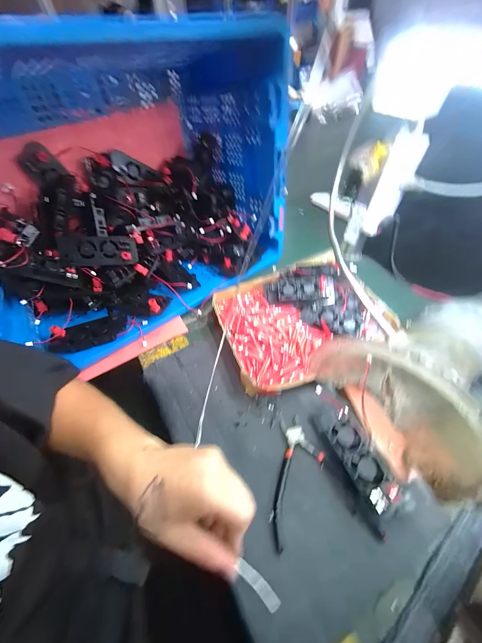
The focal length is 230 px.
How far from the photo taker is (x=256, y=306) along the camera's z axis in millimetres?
487

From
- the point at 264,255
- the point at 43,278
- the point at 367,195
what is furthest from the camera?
the point at 264,255

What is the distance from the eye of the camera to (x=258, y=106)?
431 millimetres

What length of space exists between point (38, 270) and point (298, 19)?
6.638ft

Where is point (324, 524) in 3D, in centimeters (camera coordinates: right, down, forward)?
(10.6, 25.6, 29.1)

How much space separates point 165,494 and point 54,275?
44.4 cm

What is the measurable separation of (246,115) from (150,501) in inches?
24.30

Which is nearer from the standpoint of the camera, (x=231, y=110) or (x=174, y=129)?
(x=231, y=110)

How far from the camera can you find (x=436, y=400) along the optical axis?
0.329 meters

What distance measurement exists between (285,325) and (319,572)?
13.24 inches

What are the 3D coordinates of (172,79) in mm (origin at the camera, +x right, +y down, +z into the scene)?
(-154, -547, 521)

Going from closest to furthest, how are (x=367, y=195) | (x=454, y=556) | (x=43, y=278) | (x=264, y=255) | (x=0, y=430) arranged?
(x=0, y=430)
(x=454, y=556)
(x=43, y=278)
(x=367, y=195)
(x=264, y=255)

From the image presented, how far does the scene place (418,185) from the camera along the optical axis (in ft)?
1.335

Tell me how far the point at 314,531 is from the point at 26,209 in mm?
740

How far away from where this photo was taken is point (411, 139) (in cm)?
40.2

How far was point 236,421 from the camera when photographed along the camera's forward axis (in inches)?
14.41

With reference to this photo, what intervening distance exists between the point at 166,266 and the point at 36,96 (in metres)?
0.356

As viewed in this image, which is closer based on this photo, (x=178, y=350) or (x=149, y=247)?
(x=178, y=350)

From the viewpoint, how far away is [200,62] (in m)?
0.460

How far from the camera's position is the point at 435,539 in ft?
0.901

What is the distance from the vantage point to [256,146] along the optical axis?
0.471 metres

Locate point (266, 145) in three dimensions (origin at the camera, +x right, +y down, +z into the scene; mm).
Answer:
(51, -346, 454)

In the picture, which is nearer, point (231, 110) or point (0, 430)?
point (0, 430)
